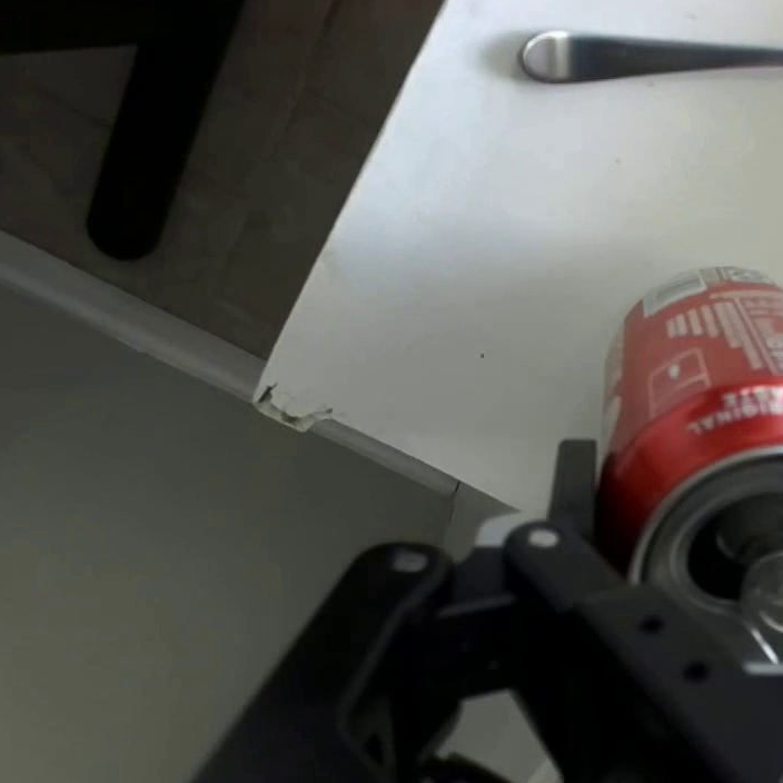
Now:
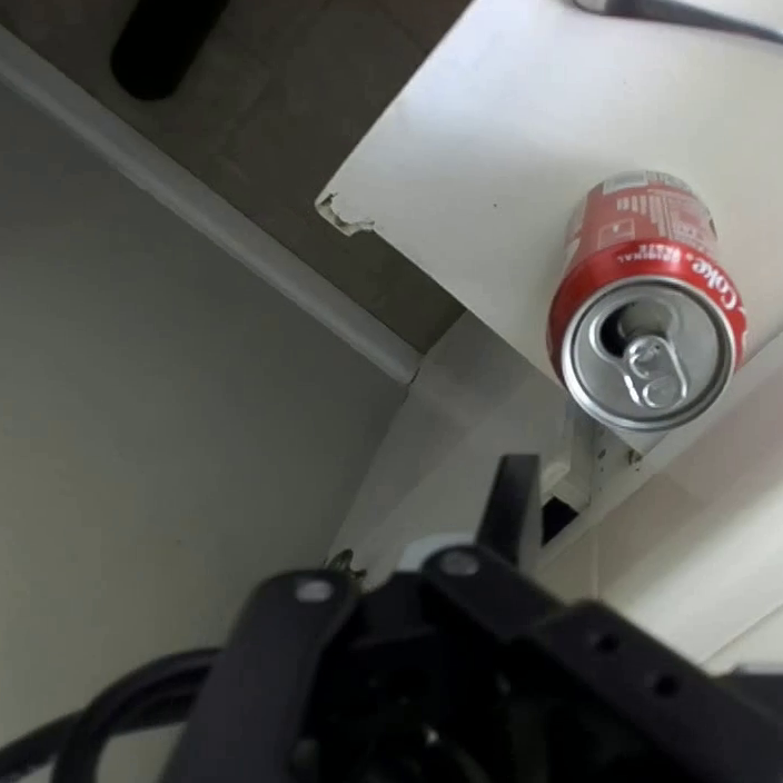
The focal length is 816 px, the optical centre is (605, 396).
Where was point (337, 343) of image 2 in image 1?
[369, 468]
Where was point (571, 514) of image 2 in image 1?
hidden
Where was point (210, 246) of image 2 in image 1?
[220, 395]
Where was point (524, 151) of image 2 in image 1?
[505, 279]
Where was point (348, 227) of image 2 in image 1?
[300, 422]
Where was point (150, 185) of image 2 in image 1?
[148, 345]
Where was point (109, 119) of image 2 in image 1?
[97, 287]
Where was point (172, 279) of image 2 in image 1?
[184, 441]
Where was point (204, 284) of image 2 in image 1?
[218, 438]
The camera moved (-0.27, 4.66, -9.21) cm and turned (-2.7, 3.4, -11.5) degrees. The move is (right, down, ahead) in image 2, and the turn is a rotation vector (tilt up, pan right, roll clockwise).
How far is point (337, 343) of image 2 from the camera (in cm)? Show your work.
Same point in image 1: (369, 468)
Lens distortion: small
Without the rotation = (369, 468) rotated by (2.7, -3.4, 11.5) degrees = (310, 376)
Disparity in y = 376 - 343 = 33 px
Pixels from centre = 376 - 396 = -20 px
Depth = (focal length × move down - pixels from centre × move ahead) / disparity = (816 × 4.66 - (-20) × (-9.21)) / 33 = (3802.56 - 184.2) / 33 = 3618.36 / 33 = 109.6 cm
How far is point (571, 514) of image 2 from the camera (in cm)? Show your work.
Same point in image 1: hidden, so can't triangulate
Depth by eye ≈ 41.0 cm
